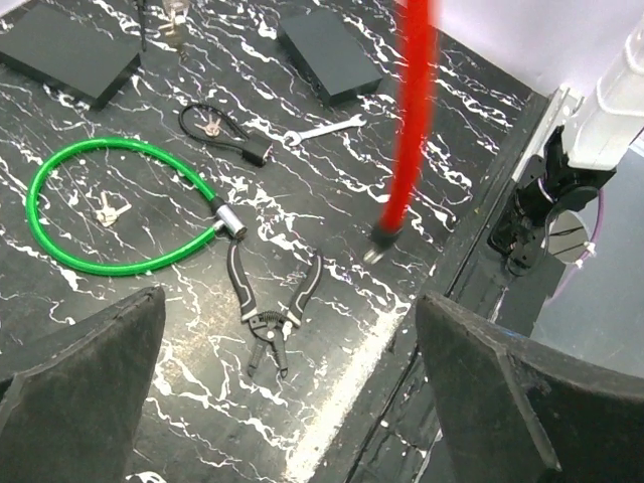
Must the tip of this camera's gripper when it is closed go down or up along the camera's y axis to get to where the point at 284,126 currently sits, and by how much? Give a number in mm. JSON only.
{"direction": "up", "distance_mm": 187}

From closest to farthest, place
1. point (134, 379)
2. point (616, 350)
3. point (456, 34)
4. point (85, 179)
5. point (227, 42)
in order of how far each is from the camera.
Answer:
1. point (134, 379)
2. point (85, 179)
3. point (616, 350)
4. point (227, 42)
5. point (456, 34)

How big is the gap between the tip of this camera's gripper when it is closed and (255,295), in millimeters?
381

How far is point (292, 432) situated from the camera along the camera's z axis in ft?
1.543

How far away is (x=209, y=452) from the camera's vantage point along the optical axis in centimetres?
44.2

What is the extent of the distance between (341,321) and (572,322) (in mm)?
332

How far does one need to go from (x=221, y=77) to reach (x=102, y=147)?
0.205 metres

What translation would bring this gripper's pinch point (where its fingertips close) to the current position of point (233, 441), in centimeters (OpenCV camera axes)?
(-8.2, 19.2, 30.3)

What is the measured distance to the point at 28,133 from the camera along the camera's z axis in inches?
20.91

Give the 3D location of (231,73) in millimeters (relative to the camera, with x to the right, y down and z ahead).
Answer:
(-136, -252, 648)

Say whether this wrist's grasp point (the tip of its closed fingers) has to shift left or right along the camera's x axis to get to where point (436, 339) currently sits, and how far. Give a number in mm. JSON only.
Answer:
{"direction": "right", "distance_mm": 45}

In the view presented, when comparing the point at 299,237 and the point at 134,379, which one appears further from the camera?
the point at 299,237

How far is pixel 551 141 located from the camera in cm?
57.0

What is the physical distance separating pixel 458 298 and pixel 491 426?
1.710 feet

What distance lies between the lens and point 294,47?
2.210 ft

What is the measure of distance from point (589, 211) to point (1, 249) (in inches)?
32.43

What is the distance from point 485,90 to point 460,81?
0.155ft

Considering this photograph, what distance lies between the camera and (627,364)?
61.3 centimetres

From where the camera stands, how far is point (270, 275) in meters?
0.536

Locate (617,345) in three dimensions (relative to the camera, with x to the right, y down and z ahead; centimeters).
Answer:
(40.8, 14.4, 62.1)

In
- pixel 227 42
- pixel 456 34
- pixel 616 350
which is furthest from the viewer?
pixel 456 34

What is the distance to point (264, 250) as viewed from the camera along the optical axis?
54.8 cm

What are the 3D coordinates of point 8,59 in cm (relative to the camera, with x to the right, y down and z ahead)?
(-41.7, -24.2, 55.0)

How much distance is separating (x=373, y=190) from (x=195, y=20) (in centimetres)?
39.1

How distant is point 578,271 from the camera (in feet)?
2.156

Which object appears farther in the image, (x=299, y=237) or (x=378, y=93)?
(x=378, y=93)

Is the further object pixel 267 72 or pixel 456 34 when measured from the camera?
pixel 456 34
